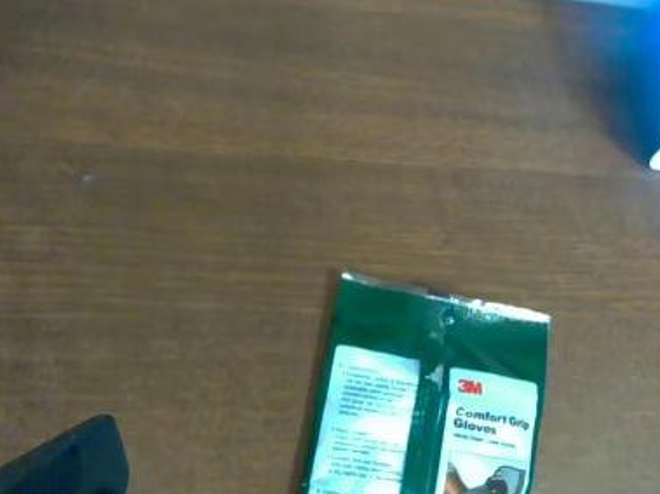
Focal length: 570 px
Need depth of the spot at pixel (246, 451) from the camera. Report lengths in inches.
12.9 inches
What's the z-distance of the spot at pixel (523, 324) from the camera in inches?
14.0 inches
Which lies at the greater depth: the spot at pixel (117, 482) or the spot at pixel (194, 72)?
The spot at pixel (194, 72)
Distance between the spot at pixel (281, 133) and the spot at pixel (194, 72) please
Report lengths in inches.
2.8 inches
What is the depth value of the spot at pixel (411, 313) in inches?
13.8 inches
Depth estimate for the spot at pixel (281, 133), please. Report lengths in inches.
14.9 inches
